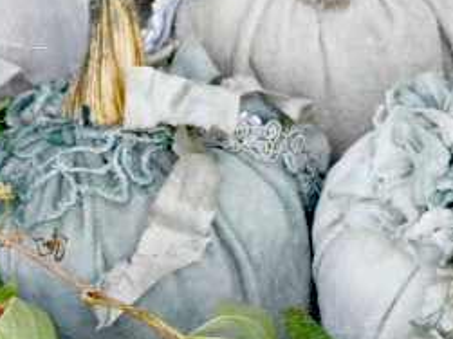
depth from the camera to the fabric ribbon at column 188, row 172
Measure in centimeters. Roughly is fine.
88cm
